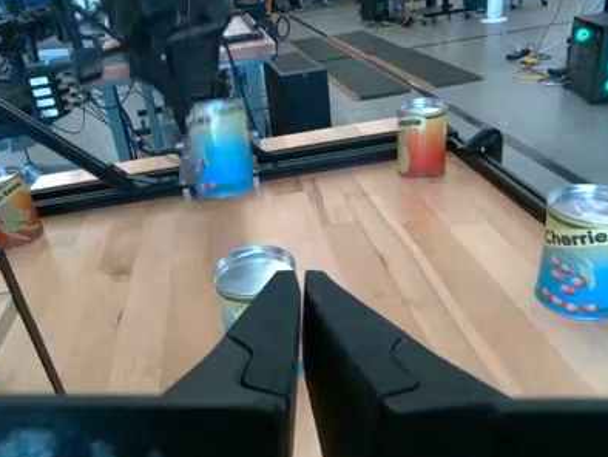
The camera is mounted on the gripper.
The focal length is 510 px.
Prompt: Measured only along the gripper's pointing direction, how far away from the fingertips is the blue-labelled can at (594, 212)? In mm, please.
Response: 284

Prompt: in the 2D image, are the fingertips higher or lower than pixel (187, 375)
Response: higher

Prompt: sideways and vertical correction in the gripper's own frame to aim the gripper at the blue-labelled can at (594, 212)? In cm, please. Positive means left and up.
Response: (-26.5, -8.6)

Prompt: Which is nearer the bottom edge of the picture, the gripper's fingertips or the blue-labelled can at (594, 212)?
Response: the gripper's fingertips

